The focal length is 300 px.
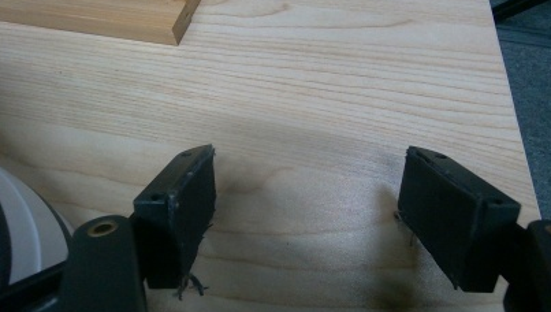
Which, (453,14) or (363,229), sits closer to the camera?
(363,229)

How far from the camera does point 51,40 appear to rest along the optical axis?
0.148 metres

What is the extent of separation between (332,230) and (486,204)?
0.050m

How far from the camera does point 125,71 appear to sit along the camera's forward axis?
0.137 meters

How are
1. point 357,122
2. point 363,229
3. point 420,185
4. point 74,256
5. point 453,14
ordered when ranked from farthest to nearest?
point 453,14 → point 357,122 → point 363,229 → point 420,185 → point 74,256

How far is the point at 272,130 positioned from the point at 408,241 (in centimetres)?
6.4

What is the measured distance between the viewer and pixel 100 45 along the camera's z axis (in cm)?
14.6

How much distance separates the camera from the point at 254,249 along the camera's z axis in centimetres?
9.9

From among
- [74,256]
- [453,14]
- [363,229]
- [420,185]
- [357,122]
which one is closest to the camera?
[74,256]

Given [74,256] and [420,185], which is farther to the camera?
[420,185]

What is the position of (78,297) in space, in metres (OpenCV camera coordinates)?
(-0.031, 0.022, 0.046)

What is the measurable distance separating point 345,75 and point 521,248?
9.5cm

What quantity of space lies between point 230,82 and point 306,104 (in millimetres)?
36

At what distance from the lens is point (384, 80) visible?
13.4 centimetres

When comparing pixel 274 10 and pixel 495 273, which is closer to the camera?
pixel 495 273

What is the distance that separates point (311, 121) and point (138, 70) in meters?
0.083

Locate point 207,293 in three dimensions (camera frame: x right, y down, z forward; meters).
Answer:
(-0.021, 0.043, 0.092)

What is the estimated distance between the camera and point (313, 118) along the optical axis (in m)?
0.124

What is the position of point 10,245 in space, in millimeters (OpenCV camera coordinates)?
(-63, 21, 71)

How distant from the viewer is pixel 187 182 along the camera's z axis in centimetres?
7.3

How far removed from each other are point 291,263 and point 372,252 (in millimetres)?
27

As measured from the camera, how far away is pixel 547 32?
103.3 centimetres

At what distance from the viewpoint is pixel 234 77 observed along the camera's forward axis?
13.5cm
